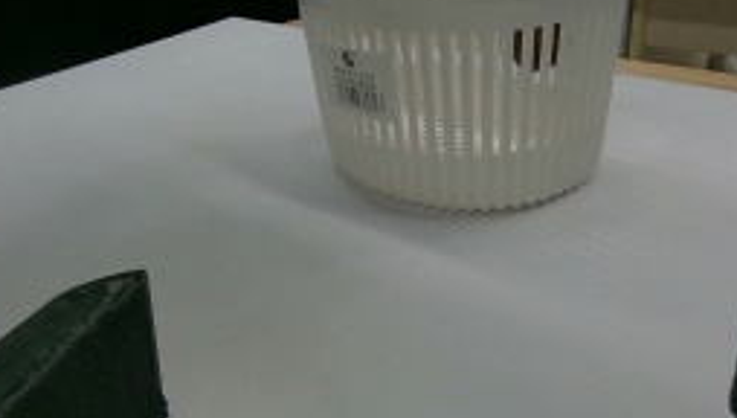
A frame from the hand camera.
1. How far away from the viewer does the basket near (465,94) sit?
25.7 centimeters.
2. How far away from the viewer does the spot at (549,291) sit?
23.5 centimeters.
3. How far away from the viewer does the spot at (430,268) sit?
25.5 centimeters.
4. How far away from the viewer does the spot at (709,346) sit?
20.0 centimeters.
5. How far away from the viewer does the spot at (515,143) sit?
27.0 centimeters.
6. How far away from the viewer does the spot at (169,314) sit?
24.6 centimeters.
